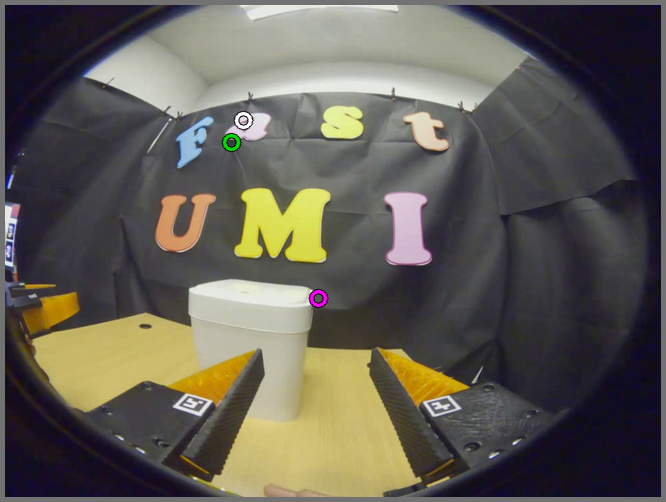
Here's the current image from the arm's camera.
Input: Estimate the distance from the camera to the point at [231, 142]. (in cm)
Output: 84.5 centimetres.
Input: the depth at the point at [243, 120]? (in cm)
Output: 87.1 centimetres.
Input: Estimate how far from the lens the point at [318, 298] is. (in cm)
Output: 73.7 centimetres.
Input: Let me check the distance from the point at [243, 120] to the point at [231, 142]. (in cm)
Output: 18.1 centimetres.
